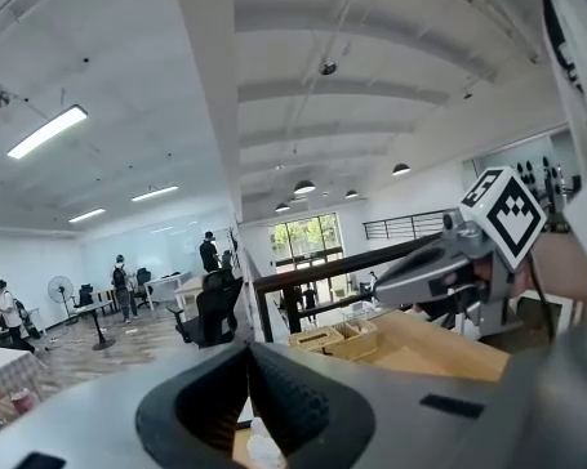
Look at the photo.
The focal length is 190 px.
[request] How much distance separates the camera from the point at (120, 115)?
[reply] 220.1 centimeters
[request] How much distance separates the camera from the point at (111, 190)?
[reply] 419.6 centimeters
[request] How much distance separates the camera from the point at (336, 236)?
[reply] 746.3 centimeters
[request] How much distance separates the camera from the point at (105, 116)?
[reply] 201.1 centimeters
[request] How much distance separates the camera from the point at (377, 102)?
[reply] 435.5 centimeters
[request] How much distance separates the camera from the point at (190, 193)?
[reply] 530.5 centimeters
